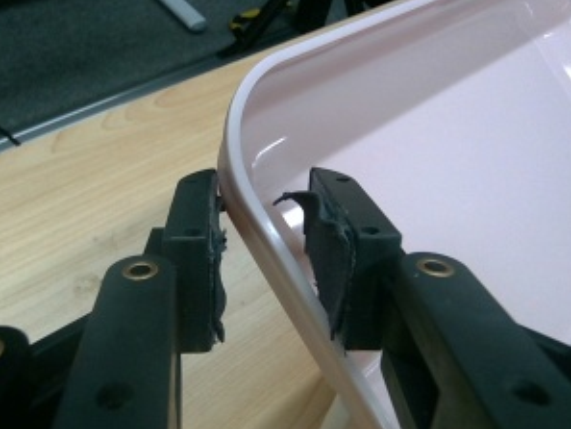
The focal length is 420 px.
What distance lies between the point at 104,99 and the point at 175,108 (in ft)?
3.277

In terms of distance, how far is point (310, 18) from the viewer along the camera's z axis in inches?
57.28

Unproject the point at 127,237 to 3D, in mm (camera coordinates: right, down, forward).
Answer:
(-103, 15, 262)

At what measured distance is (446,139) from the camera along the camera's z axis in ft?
0.535

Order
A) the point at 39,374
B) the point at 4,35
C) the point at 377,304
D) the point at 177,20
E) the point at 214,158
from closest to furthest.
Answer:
the point at 39,374 < the point at 377,304 < the point at 214,158 < the point at 4,35 < the point at 177,20

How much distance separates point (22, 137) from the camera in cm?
104.8

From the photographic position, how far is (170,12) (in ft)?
4.806

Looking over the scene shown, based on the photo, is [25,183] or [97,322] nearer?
[97,322]

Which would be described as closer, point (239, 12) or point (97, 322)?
point (97, 322)

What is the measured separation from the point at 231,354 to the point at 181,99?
0.698 feet

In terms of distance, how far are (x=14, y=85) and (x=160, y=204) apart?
1.180m

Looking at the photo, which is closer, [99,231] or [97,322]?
[97,322]

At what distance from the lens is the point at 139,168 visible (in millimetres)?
294

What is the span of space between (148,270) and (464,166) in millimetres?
130

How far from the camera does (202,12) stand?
1.504 metres

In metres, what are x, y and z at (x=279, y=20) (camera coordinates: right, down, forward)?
(-0.024, -0.701, 1.512)

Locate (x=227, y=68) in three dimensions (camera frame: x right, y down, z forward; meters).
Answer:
(-0.053, -0.132, 0.373)

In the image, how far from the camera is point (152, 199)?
0.926 ft

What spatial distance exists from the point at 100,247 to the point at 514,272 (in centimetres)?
22.1

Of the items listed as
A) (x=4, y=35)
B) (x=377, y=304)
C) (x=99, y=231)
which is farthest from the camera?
(x=4, y=35)

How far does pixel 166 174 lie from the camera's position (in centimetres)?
29.6

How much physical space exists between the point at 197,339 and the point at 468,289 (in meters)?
0.048

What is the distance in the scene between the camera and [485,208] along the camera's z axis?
0.159 m
